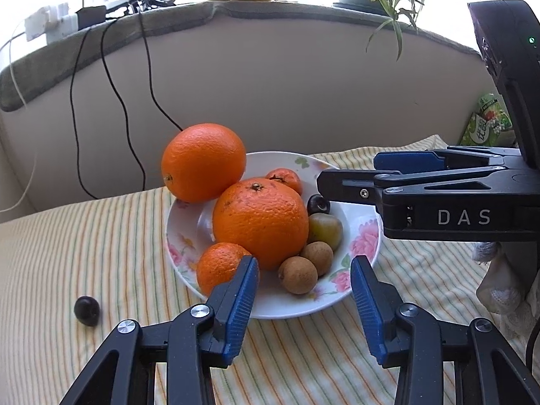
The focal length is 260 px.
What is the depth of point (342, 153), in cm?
32.7
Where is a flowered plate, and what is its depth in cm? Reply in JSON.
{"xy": [189, 222], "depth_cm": 20.0}
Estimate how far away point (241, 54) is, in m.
0.34
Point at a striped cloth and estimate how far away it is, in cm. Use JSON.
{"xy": [303, 392], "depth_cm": 13.1}
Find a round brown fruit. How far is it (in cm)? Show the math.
Position in the image: (317, 252)
Edge pixels: (309, 244), (330, 268)
Apparent span = √((330 - 309)² + (268 - 244)²) = 32 px
Physical span ≈ 2.4 cm
Distance = focal length × physical span / apparent span = 260 × 2.4 / 32 = 19.5 cm
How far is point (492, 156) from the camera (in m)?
0.12
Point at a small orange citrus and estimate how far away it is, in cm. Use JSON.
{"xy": [217, 265], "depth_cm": 13.1}
